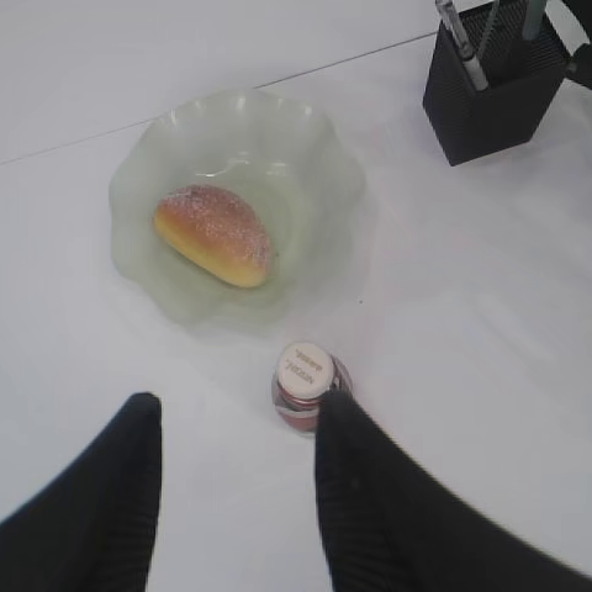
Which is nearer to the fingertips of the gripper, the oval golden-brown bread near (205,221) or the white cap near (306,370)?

The nearer one: the white cap.

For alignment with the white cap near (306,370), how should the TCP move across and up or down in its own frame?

Move the gripper 4.1 cm to the right and 9.9 cm down.

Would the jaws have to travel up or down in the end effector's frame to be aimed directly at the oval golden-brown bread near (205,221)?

The gripper should go down.

